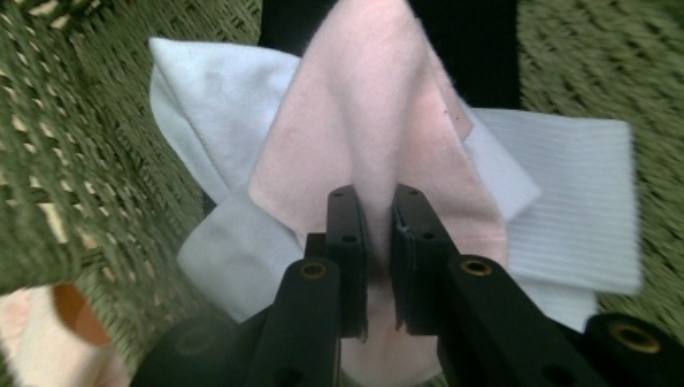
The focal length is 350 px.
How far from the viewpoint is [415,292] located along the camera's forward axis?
0.078m

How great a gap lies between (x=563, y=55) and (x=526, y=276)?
0.328ft

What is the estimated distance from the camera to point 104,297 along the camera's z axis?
0.113 meters

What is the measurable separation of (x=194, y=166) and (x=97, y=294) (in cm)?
6.6

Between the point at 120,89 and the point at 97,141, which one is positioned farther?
the point at 120,89

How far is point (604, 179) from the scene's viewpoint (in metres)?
0.138

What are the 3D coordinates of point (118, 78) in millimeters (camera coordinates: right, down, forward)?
(-122, -63, 190)

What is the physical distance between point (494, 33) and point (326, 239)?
0.137 meters

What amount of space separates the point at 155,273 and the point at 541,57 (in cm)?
19.1

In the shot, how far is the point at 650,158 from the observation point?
149 millimetres

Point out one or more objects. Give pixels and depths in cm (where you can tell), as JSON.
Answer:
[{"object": "pink sock", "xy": [379, 152]}, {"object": "white sock", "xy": [565, 210], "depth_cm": 13.8}]

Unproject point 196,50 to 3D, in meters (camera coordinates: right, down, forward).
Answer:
(-0.060, -0.059, 0.145)

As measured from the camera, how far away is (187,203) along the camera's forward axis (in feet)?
0.587

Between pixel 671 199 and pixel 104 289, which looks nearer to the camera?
pixel 104 289

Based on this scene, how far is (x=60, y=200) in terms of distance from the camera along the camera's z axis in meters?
0.122

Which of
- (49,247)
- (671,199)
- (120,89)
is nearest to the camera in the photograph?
(49,247)

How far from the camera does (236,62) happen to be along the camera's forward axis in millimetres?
146

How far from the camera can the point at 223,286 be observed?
0.151 m
